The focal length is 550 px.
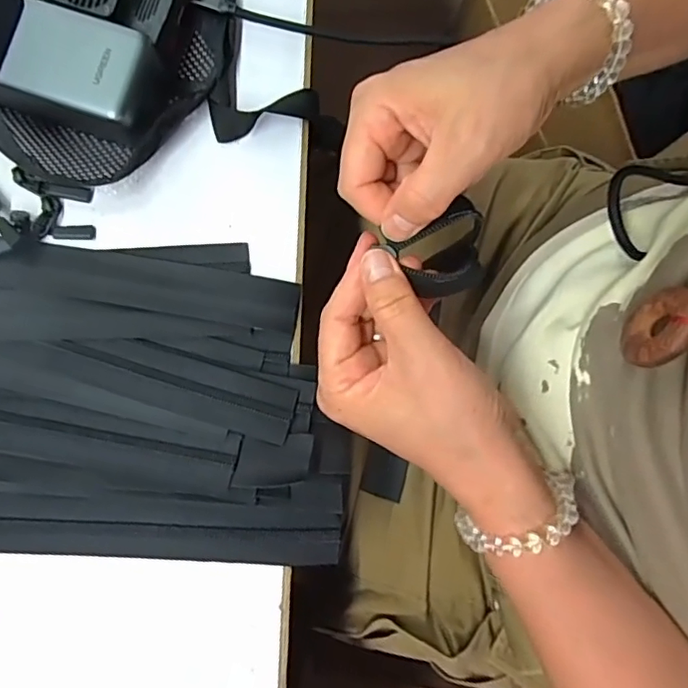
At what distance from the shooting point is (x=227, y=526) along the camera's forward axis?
30.8 cm

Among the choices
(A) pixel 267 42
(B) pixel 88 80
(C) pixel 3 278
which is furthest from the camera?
(A) pixel 267 42

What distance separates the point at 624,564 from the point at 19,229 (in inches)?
14.53

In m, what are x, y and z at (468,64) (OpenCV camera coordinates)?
(0.052, -0.121, 0.236)

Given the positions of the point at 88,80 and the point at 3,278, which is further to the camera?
the point at 3,278

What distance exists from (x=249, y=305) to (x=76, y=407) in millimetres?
113

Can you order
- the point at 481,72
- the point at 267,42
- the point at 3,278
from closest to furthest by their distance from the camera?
the point at 481,72 < the point at 3,278 < the point at 267,42

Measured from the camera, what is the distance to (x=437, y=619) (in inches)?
16.50

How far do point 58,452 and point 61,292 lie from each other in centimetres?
9.1

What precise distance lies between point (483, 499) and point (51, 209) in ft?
0.931

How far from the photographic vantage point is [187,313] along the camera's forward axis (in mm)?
312

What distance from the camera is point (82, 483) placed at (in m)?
0.296

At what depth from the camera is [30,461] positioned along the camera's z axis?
0.289 meters

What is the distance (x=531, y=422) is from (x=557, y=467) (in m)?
0.026

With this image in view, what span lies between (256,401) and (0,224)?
7.27 inches

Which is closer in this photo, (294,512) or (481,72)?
(481,72)

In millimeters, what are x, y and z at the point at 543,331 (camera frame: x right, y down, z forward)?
(111, -9, 339)

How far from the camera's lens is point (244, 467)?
0.297m

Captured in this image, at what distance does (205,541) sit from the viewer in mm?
307

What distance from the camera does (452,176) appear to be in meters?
0.238

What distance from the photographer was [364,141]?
0.827 ft

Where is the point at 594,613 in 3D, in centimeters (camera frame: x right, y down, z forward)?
(10.5, 11.4, 27.0)
